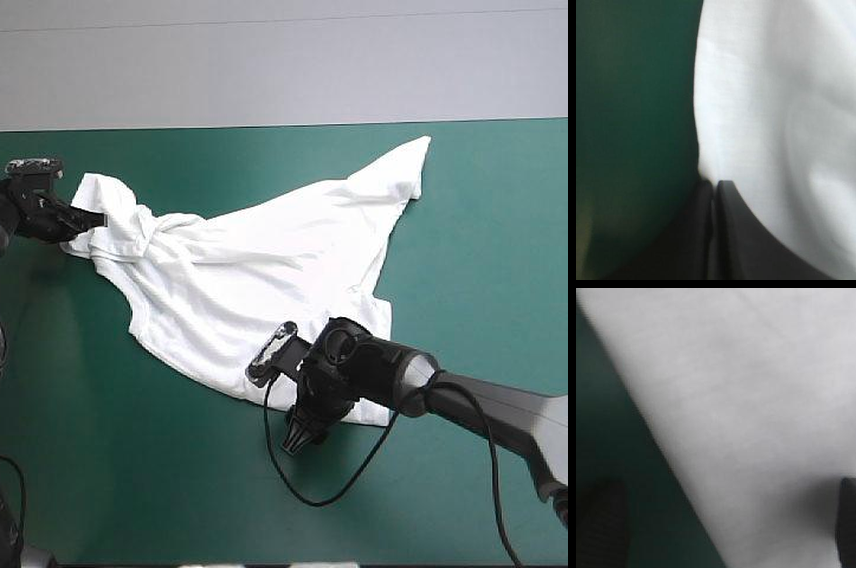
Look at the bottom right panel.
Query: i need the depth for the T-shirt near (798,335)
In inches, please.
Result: Roughly 4.5 in from the viewpoint.
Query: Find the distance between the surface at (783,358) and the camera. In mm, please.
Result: 117 mm.
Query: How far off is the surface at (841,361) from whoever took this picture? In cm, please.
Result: About 11.8 cm from the camera.
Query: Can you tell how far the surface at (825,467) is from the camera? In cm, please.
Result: 12.6 cm.
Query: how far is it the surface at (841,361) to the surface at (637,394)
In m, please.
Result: They're about 0.055 m apart.
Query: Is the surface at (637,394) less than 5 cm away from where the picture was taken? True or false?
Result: false
